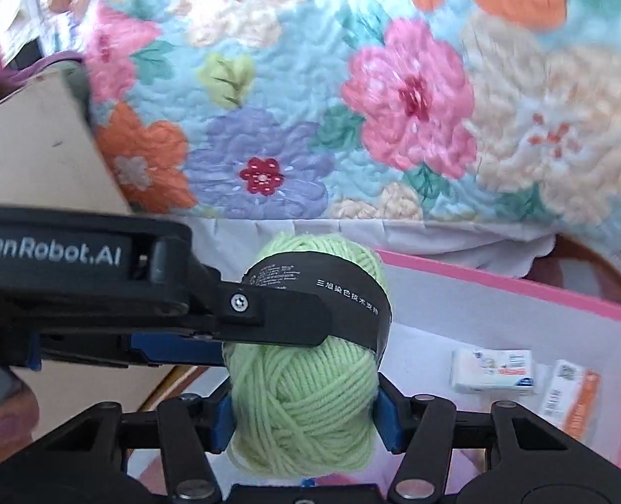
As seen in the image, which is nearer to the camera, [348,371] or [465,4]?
[348,371]

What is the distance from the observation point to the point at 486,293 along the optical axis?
305 millimetres

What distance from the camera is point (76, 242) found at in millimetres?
64

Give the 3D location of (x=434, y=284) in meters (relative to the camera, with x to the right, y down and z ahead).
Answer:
(0.117, 0.029, 0.337)

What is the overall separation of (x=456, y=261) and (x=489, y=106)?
20.7 centimetres

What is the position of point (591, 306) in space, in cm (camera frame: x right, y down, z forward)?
(23.2, 3.7, 24.0)

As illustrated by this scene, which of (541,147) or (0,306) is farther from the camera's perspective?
(541,147)

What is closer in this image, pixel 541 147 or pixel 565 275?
pixel 541 147

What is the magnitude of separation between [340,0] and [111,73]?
0.265 meters

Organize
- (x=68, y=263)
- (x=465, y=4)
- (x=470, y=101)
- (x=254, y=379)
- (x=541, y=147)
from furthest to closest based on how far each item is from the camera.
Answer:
(x=470, y=101)
(x=541, y=147)
(x=465, y=4)
(x=254, y=379)
(x=68, y=263)

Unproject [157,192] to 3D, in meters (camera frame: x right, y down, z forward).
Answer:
(-0.188, -0.078, 0.432)

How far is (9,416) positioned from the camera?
0.078m

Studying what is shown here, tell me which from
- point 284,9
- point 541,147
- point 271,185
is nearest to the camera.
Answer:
point 541,147

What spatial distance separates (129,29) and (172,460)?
44.1 centimetres

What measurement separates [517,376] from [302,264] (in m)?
0.278

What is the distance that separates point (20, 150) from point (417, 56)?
0.361 m

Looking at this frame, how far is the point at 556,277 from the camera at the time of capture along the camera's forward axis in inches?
13.72

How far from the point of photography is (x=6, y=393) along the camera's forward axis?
0.079 meters

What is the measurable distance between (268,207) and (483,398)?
302 mm

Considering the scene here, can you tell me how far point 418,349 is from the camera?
37.6 cm

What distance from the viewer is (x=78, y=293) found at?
0.062 metres

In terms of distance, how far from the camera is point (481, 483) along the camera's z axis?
5.0cm

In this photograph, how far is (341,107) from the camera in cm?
36.0
